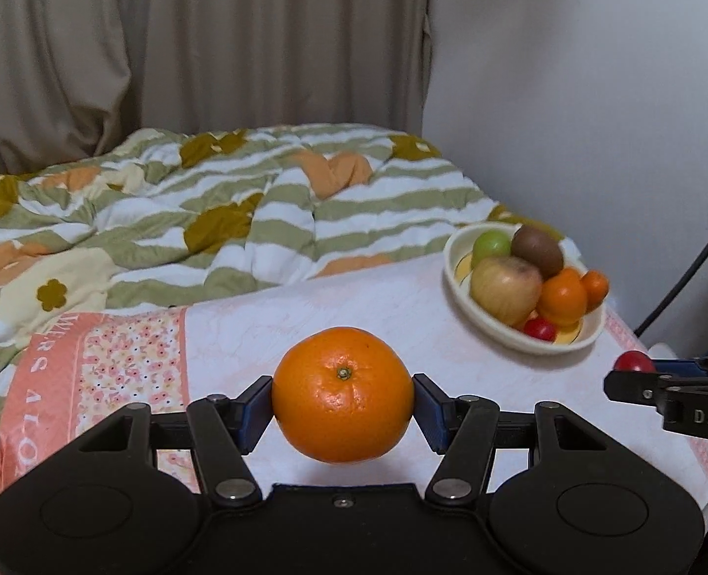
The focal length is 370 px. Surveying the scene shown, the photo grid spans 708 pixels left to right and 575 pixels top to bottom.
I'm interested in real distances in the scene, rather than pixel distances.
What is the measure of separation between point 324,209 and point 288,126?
56.6 centimetres

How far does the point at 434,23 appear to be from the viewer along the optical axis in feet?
3.551

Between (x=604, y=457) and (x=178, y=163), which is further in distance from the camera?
(x=178, y=163)

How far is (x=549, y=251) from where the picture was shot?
33.5 centimetres

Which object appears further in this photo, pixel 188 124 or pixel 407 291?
pixel 188 124

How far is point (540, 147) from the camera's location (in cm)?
87.7

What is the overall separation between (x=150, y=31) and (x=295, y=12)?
501 millimetres

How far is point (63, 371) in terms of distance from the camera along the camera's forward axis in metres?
0.253

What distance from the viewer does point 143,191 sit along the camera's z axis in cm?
83.5

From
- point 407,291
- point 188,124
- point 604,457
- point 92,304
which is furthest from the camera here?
point 188,124

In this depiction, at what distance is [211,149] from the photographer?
1020 millimetres

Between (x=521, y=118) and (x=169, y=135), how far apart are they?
1.107 meters

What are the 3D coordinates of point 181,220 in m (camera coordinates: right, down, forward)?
(-0.366, -0.146, 0.717)

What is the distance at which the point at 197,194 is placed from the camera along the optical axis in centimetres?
81.5

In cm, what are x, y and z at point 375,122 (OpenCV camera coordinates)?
(9.5, -71.0, 146.9)

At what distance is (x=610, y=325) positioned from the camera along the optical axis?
1.189 feet

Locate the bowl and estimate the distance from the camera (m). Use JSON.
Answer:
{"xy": [454, 257], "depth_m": 0.391}

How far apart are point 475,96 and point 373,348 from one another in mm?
1189
